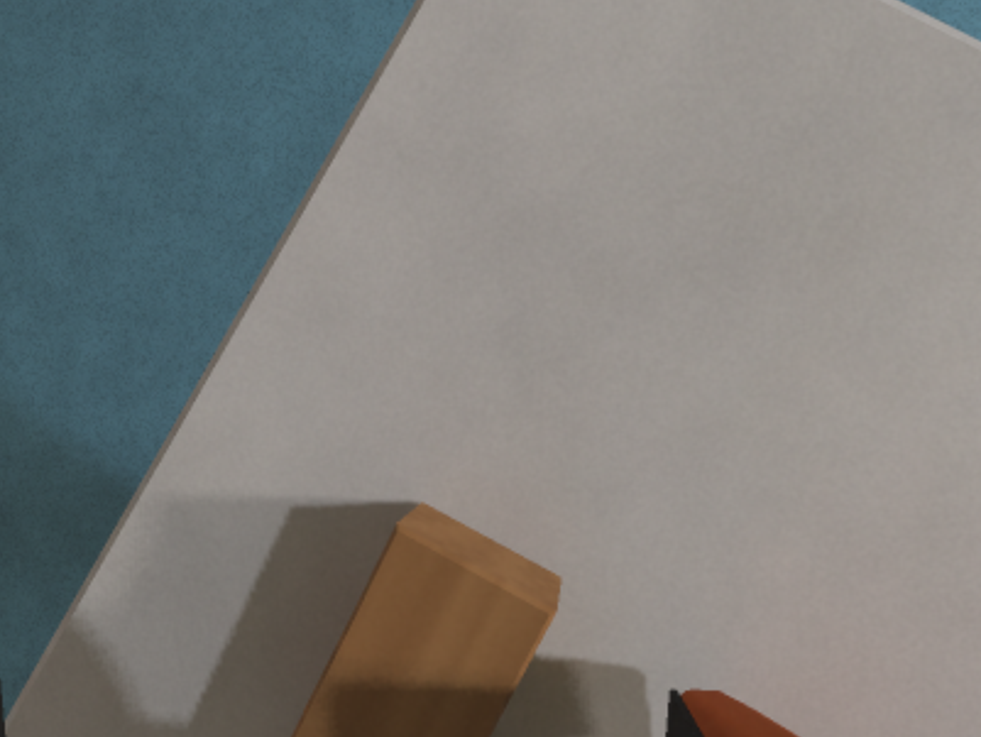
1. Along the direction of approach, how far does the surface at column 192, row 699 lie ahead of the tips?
About 2.2 centimeters
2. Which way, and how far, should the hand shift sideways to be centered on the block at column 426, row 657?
Right: 1.2 centimeters
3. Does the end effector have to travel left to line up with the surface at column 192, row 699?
Yes
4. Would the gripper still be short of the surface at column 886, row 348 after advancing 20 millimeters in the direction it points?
No
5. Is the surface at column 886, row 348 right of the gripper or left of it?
Right
